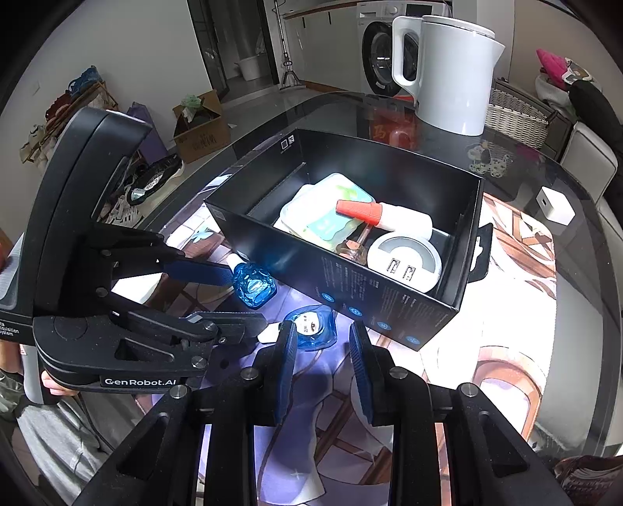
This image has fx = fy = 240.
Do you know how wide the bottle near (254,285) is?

roughly 29 mm

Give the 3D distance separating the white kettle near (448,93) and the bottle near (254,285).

roughly 424 mm

